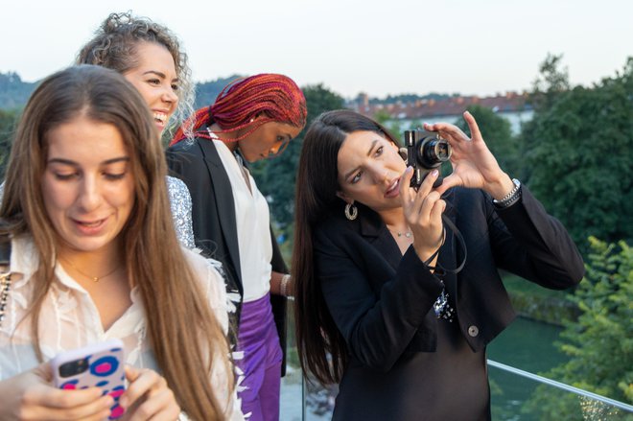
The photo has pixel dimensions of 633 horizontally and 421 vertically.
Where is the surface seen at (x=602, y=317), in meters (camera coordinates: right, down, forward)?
(3.06, 1.15, 8.01)

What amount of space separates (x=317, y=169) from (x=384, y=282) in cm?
43

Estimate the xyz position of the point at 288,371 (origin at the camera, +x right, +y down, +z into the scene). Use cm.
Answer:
(-14, 79, 368)

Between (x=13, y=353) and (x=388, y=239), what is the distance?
3.96 ft

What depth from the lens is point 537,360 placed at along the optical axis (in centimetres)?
2314

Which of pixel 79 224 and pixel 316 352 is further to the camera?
pixel 316 352

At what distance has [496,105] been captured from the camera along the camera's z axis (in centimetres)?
4972

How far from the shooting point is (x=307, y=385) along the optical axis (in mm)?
3512

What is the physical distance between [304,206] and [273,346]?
82 cm

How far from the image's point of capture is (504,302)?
2164 millimetres

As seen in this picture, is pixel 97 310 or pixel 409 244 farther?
pixel 409 244

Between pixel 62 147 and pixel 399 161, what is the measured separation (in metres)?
1.18

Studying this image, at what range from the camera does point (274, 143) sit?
3225 mm

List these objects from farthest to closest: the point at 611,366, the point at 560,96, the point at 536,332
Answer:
the point at 560,96, the point at 536,332, the point at 611,366

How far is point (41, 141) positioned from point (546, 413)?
2228mm

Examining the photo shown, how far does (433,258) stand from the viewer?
6.52ft

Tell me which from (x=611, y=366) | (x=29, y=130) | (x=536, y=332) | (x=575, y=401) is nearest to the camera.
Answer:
(x=29, y=130)

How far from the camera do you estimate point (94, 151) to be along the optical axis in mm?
1345

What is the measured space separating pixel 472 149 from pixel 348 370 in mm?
760

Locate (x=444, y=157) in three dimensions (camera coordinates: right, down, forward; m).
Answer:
(0.36, -0.15, 2.13)

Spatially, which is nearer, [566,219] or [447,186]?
[447,186]

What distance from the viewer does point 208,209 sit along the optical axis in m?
2.64

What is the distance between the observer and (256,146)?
3127 mm
